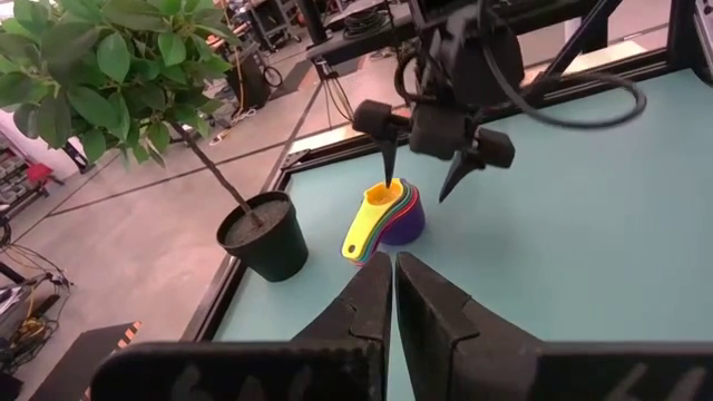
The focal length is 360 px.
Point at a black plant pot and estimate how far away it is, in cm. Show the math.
Position in the image: (273, 252)
Opposite edges: (234, 255), (298, 224)
Size in pixels = √((298 - 234)² + (255 - 224)²) = 71 px
Real size ≈ 9.7 cm
Depth = focal length × real size / size in pixels = 360 × 9.7 / 71 = 49.2 cm
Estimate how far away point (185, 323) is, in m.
1.95
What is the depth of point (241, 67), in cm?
457.3
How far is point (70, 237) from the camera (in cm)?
357.5
